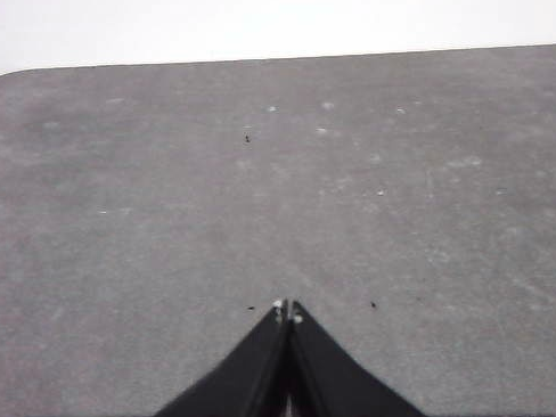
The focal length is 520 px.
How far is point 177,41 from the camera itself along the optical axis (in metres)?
0.729

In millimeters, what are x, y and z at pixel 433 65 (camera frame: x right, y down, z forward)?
(210, -194, 701)

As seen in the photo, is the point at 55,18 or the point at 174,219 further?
the point at 55,18

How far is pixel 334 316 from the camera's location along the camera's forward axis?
30.2 centimetres

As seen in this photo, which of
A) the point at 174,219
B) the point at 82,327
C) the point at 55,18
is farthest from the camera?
the point at 55,18

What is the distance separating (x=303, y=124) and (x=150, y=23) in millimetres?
309

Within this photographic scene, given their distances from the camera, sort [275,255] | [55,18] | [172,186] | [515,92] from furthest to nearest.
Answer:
[55,18] > [515,92] > [172,186] > [275,255]

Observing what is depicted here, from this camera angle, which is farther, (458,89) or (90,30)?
(90,30)

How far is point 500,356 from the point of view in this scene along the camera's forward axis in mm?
272

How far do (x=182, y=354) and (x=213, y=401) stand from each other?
0.679 feet

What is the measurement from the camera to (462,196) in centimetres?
41.1

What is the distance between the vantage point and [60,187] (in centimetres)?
44.1

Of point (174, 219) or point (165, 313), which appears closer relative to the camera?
point (165, 313)

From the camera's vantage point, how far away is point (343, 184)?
1.427ft

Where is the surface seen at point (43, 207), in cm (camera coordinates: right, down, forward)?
(-18.5, 0.0, 41.4)

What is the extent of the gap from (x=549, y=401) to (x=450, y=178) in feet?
0.737

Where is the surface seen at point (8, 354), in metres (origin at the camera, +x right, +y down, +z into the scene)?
(-0.146, 0.080, 0.284)

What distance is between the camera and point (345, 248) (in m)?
0.357

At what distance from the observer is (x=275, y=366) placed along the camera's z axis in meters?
0.104

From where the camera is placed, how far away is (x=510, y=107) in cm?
56.6

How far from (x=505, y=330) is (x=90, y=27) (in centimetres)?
65.0

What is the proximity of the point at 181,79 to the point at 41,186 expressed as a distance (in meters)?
0.292

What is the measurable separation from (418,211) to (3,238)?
0.307m
